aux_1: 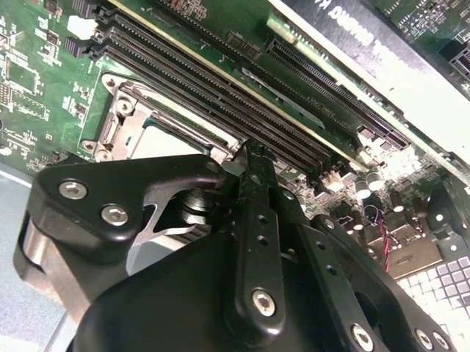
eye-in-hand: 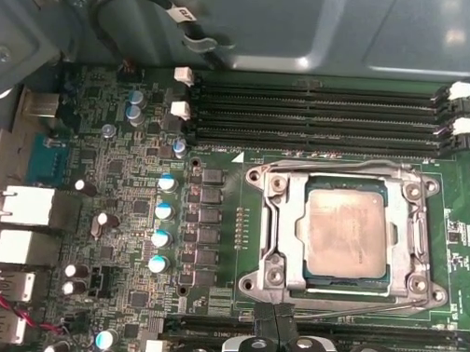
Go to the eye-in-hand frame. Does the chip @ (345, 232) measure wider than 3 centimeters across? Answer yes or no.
Yes.
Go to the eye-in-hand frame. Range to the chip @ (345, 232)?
Approx. 18.2 centimeters.
